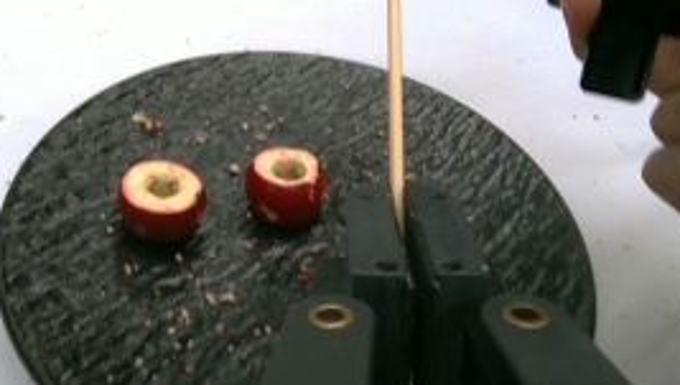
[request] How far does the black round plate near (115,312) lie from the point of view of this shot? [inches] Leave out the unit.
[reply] 6.5
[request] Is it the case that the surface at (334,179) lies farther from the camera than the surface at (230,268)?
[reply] Yes
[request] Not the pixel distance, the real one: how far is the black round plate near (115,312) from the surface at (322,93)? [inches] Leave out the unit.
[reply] 5.7
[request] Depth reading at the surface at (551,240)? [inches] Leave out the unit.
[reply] 8.5
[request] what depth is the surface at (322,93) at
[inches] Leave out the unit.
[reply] 10.6
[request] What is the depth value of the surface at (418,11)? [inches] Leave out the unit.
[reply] 15.5
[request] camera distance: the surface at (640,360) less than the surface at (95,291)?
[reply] No
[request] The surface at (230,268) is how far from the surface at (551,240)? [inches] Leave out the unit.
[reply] 4.9
